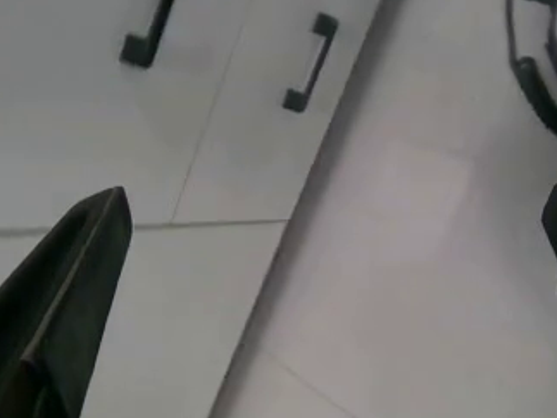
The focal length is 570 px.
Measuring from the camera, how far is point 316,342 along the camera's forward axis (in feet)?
2.65

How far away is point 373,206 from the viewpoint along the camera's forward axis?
774 mm

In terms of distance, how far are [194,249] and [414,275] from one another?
1.055 ft

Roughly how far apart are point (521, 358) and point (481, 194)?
206 millimetres

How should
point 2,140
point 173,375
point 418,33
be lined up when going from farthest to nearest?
point 418,33, point 173,375, point 2,140

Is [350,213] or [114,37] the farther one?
[350,213]

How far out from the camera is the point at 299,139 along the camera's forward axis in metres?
0.63

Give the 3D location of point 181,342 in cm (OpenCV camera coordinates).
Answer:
(-10.6, 14.7, 61.3)

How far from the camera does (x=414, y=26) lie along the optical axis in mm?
759

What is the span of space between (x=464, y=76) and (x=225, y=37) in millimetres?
377

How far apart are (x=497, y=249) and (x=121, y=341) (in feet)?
1.49

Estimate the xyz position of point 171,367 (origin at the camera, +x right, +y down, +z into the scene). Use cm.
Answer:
(-11.9, 17.5, 61.8)

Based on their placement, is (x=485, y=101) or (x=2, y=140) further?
(x=485, y=101)

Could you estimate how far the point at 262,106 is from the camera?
55.2 centimetres

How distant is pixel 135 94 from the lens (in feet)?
1.39

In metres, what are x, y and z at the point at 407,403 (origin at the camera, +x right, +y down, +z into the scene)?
(0.172, 0.260, 0.735)

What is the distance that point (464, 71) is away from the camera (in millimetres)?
721

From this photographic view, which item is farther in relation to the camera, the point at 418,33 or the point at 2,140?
the point at 418,33

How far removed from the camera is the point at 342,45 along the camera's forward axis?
622 millimetres

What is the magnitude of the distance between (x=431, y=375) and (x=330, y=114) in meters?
0.36

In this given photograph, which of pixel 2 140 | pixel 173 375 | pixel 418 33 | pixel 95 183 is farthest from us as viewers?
pixel 418 33

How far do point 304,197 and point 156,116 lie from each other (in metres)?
0.40

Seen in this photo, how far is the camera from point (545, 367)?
25.61 inches
